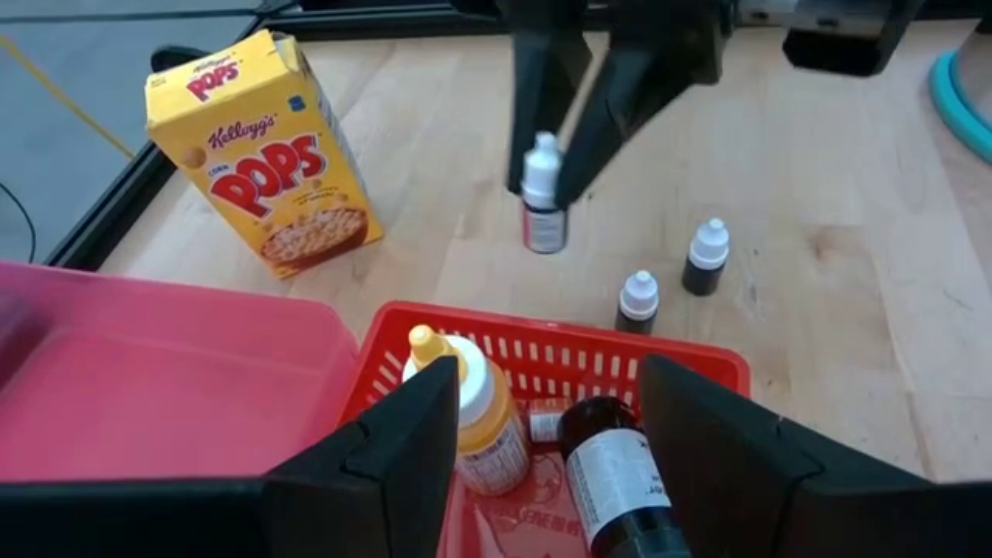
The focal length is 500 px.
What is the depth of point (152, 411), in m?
0.275
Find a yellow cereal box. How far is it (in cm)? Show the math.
Location: (265, 155)
Edge pixels: (210, 54), (303, 269)
Apparent size = sqrt((303 - 210)^2 + (269 - 54)^2) = 234 px
Physical size: about 12.7 cm
Depth = focal length * physical size / apparent size = 500 * 12.7 / 234 = 27.1 cm
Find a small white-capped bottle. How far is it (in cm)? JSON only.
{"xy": [543, 203], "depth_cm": 19.1}
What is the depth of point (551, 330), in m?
0.203
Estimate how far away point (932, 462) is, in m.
0.204
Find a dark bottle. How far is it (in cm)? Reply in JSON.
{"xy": [620, 471], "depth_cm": 17.3}
